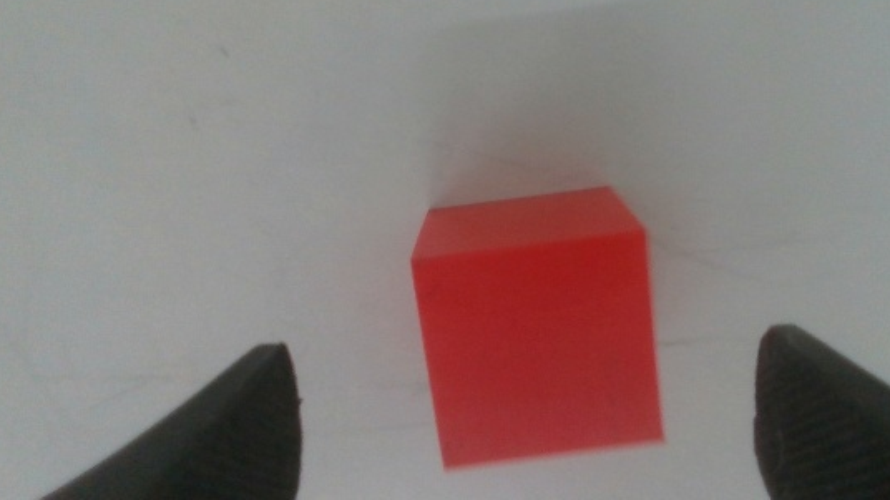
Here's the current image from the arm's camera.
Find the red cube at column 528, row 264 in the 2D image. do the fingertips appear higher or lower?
Lower.
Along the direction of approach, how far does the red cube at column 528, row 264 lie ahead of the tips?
0.8 inches.
